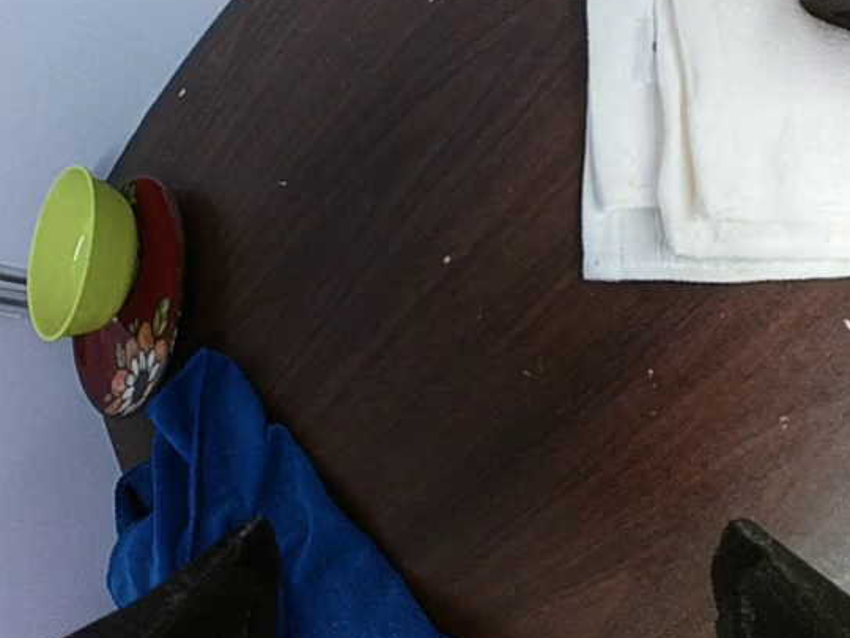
Q1. What's the camera's distance to the blue towel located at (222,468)? Report lengths in inches. Roughly is fine.
A1. Somewhere near 9 in.

Q2. Compute the lateral displacement of the red floral plate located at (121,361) from the center of the fingertips. Report lengths in inches. Roughly is fine.
A2. It comes to 10 in to the left.

Q3. Would a move to the left bring the gripper in line with the blue towel? Yes or no?
A3. Yes

